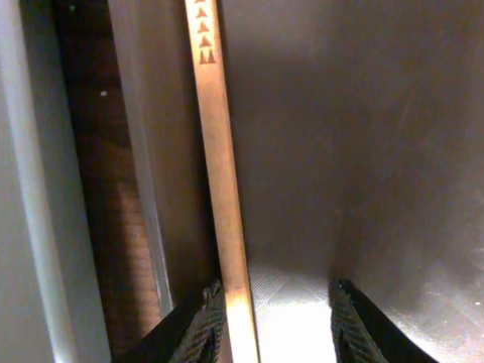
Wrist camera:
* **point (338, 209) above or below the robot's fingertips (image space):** Above
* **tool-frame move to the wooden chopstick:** Left: 0.6 in, up: 1.3 in, forward: 0.6 in
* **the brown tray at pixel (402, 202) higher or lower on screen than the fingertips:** Higher
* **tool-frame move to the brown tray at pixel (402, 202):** Right: 1.4 in, up: 1.1 in, forward: 0.3 in
